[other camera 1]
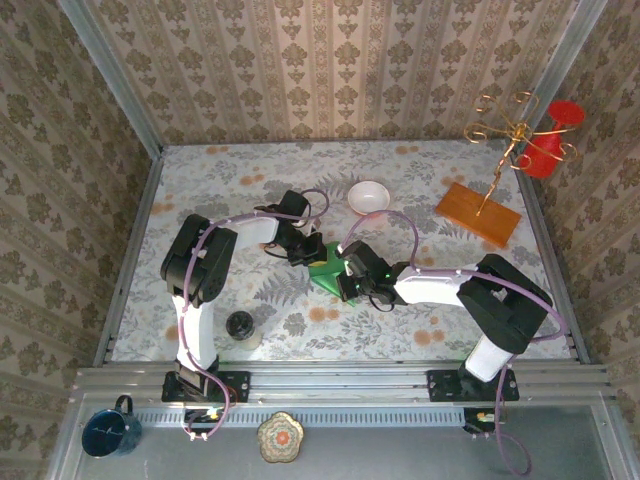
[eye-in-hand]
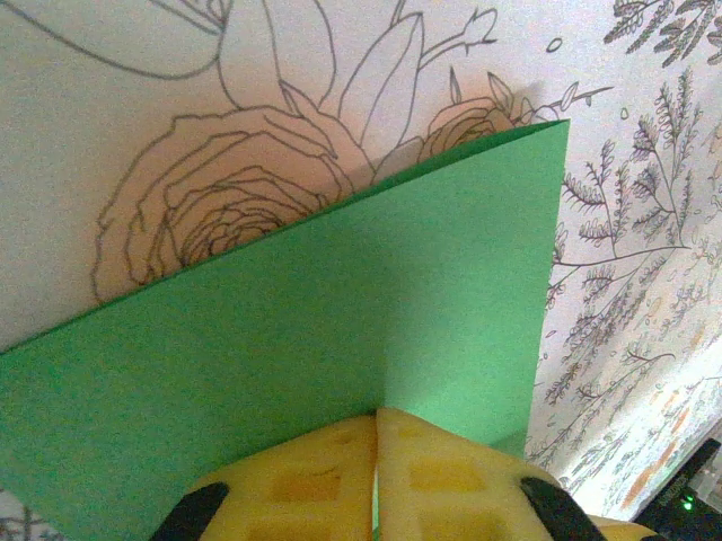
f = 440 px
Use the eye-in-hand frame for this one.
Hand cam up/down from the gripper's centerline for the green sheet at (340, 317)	up
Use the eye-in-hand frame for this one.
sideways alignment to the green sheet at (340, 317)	0.2 in to the left
